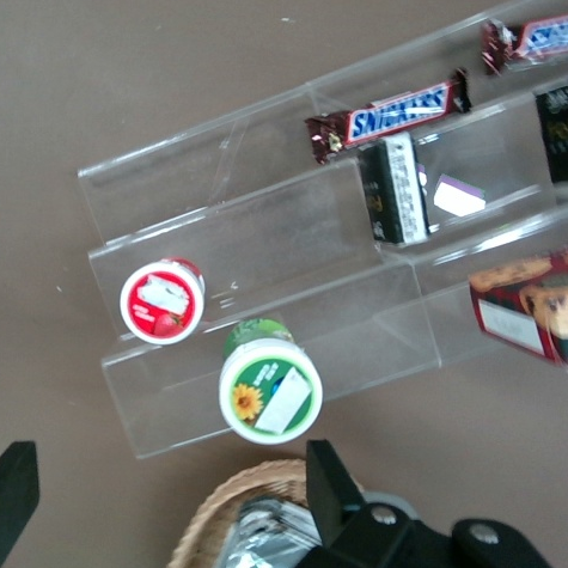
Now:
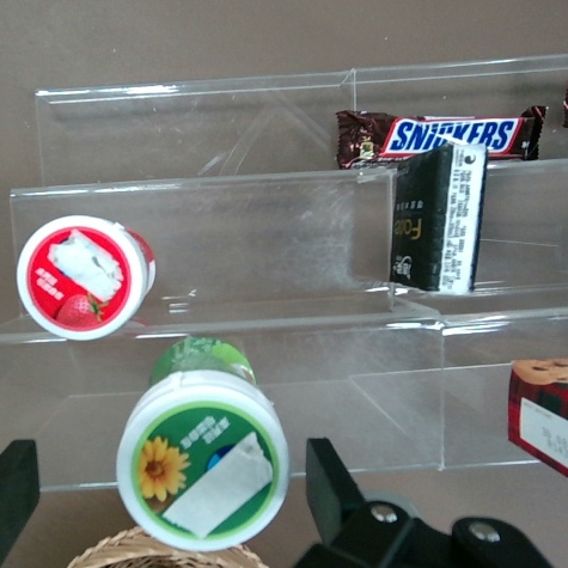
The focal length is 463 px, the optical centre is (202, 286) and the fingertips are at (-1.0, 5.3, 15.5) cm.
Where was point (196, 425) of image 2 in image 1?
[259, 371]
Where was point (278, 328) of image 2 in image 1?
[299, 299]
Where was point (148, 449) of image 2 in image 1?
[237, 391]
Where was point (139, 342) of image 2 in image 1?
[208, 334]
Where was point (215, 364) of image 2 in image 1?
[262, 334]
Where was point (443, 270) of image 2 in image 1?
[403, 228]
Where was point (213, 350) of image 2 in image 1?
[259, 326]
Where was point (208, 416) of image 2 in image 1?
[265, 364]
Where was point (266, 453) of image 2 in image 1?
[303, 377]
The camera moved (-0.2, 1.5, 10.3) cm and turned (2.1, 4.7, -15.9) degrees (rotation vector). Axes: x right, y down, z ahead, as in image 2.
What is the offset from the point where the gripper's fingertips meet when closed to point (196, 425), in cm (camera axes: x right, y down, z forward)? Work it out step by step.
In image 1: (259, 371)
Lens distortion: small
Corrected for the turn = (259, 371) rotated by (-2.1, -4.7, 15.9) degrees = (194, 395)
Parallax in y = 395 - 425 = -30 px
Pixels from centre = 395 - 286 = 109 px
Depth = (focal length · move down - pixels from centre · move ahead) / parallax = (463 · 1.5 - 109 · 10.3) / (-30) = (694.5 - 1122.7) / (-30) = -428.2 / (-30) = 14.3 cm
Right of the camera = (x - centre x) · depth / focal length = (196 - 202) · 14.3 / 463 = -0.2 cm
Down from the camera = (y - centre y) · depth / focal length = (425 - 286) · 14.3 / 463 = 4.3 cm
Offset = (right, down, depth) - fingertips = (-0.2, 4.3, 14.3) - (-1.0, 5.3, 15.5) = (0.8, -1.0, -1.2) cm
Is that point where the fingertips would close? maybe
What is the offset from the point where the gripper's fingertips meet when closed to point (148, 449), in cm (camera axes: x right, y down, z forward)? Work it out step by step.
In image 1: (237, 391)
Lens distortion: small
Corrected for the turn = (237, 391) rotated by (-2.1, -4.7, 15.9) degrees = (167, 409)
Parallax in y = 409 - 449 = -40 px
Pixels from centre = 409 - 286 = 123 px
Depth = (focal length · move down - pixels from centre · move ahead) / parallax = (463 · 1.5 - 123 · 10.3) / (-40) = (694.5 - 1266.9) / (-40) = -572.4 / (-40) = 14.3 cm
Right of the camera = (x - centre x) · depth / focal length = (148 - 202) · 14.3 / 463 = -1.7 cm
Down from the camera = (y - centre y) · depth / focal length = (449 - 286) · 14.3 / 463 = 5.0 cm
Offset = (right, down, depth) - fingertips = (-1.7, 5.0, 14.3) - (-1.0, 5.3, 15.5) = (-0.7, -0.3, -1.2) cm
Is that point where the fingertips would close? yes
